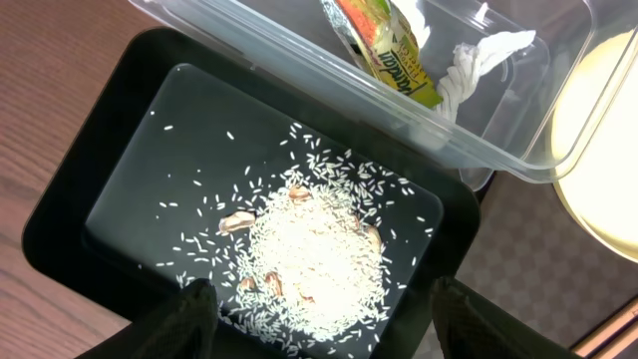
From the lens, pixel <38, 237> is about 0.22m away.
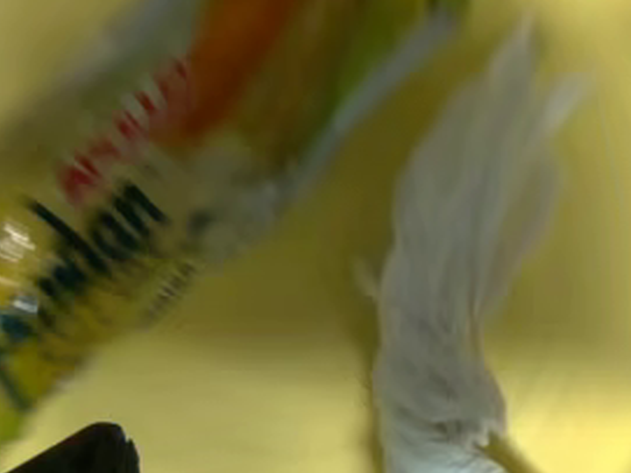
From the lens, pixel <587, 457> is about 0.15m away.
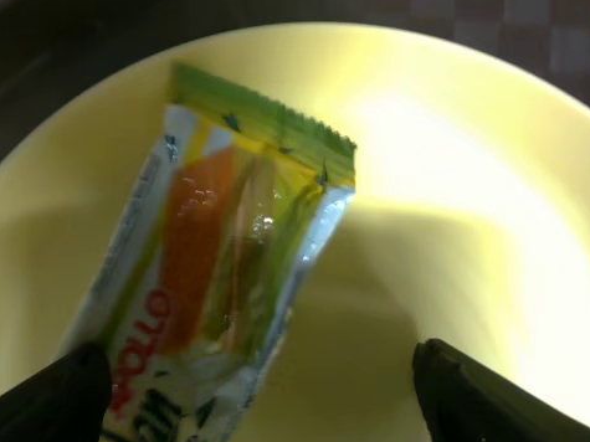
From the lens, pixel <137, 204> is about 0.10m away.
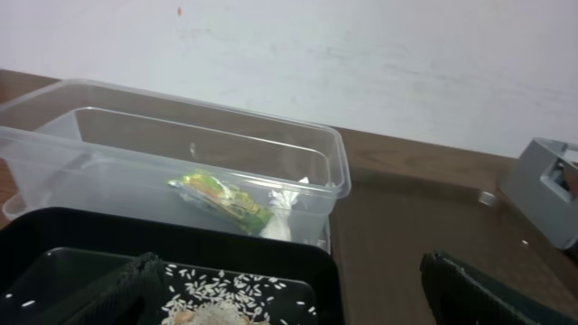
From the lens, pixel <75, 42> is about 0.54m away.
